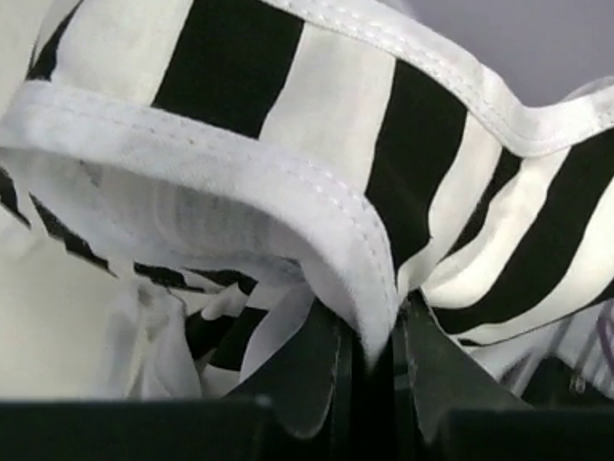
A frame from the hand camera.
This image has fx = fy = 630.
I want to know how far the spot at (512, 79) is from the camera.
Around 24.7 inches.

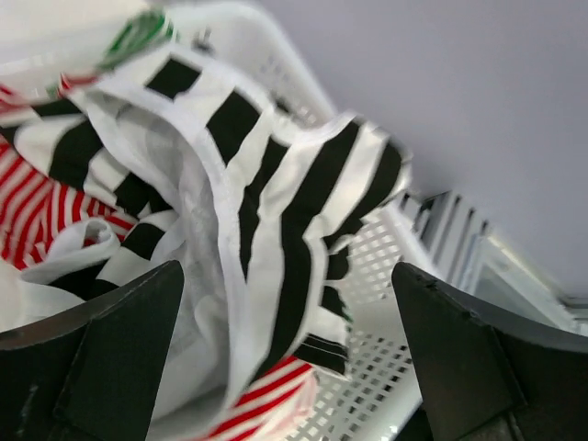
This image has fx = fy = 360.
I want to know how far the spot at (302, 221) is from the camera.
Around 8.5 inches.

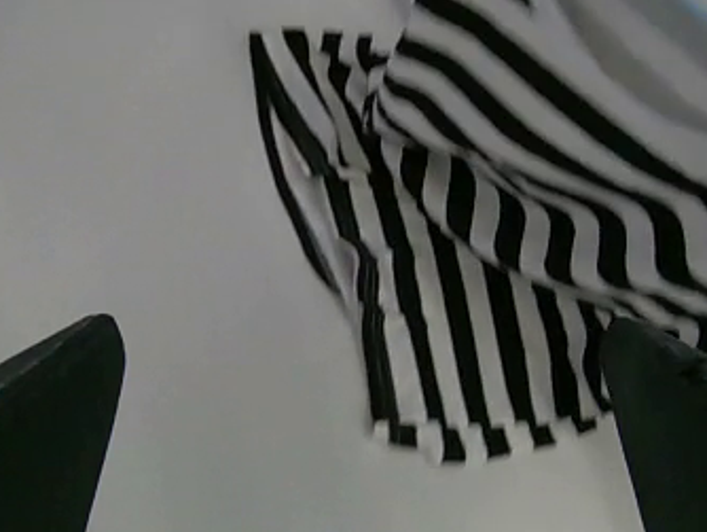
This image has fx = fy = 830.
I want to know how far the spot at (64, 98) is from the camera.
Around 24.7 inches.

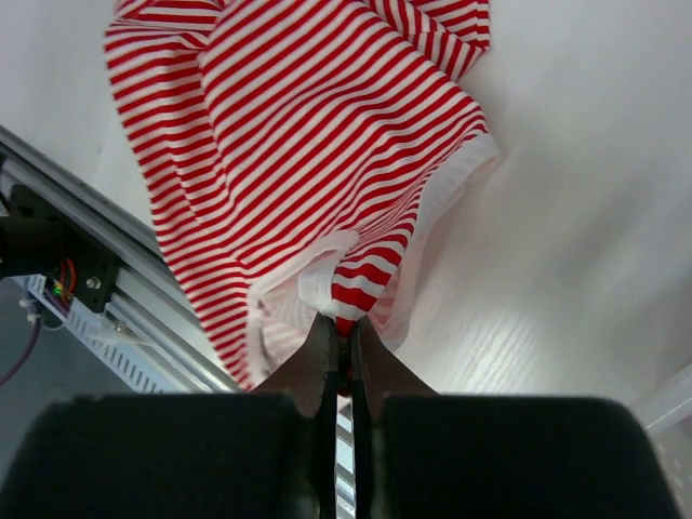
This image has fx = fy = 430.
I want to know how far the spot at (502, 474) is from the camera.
Around 1.2 inches.

